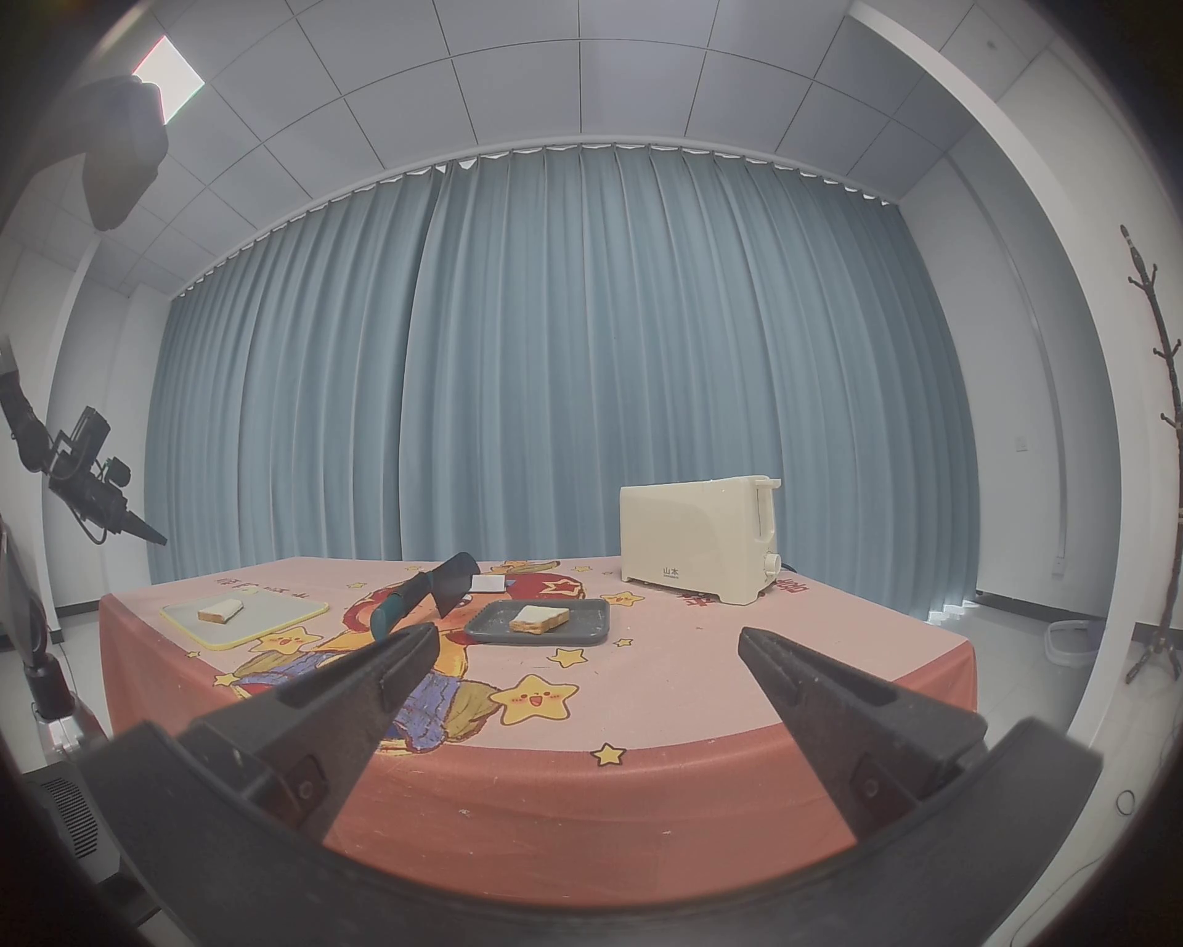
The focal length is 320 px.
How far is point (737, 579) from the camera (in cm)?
37.0
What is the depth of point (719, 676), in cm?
22.3
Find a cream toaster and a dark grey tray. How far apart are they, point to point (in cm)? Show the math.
Cream toaster: at (700, 534), depth ≈ 40.6 cm
Dark grey tray: at (585, 626), depth ≈ 34.0 cm
Difference in the image plane ≈ 17.6 cm
Depth difference = 40.6 − 34.0 = 6.6 cm
Distance = √(difference in the image plane² + depth difference²) = √(17.6² + 6.6²) = 18.8 cm
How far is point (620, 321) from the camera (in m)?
1.28
